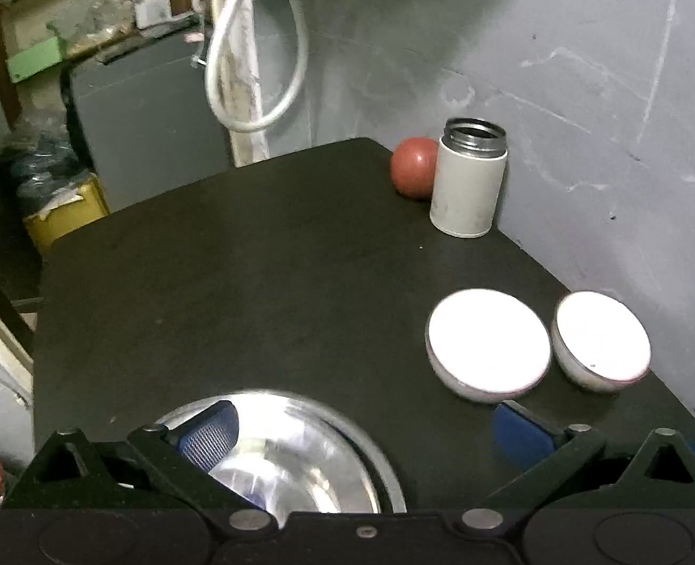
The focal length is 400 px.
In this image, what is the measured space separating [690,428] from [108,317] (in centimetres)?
51.7

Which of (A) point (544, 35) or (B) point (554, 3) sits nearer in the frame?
(B) point (554, 3)

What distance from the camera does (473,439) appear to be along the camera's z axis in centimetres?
23.5

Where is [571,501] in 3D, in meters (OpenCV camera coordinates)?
(0.041, 0.039, 0.056)

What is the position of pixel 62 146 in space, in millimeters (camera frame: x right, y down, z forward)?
(-1142, -563, 1222)

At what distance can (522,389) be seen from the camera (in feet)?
0.729

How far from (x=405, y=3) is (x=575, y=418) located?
459 millimetres

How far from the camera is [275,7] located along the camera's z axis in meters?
0.563

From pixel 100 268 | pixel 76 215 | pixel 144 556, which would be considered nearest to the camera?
pixel 144 556

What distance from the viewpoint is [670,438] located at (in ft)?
0.234

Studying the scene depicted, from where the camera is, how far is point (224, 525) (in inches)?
2.15

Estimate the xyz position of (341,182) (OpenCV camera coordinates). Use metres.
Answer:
(-0.008, -0.119, 0.466)

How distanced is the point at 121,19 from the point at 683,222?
1.999 metres

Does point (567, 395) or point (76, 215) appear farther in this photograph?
point (76, 215)

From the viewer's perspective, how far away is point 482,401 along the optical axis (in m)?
0.235

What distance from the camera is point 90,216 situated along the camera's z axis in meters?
1.377

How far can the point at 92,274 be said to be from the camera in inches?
14.34

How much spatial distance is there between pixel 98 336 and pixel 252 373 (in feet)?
0.517

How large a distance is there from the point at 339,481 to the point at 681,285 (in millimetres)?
283

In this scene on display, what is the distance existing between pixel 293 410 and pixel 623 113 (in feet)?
1.026

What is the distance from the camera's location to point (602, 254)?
29.1cm

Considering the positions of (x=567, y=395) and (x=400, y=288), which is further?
(x=400, y=288)

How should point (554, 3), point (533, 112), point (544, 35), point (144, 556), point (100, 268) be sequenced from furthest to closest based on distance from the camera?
point (100, 268) → point (533, 112) → point (544, 35) → point (554, 3) → point (144, 556)
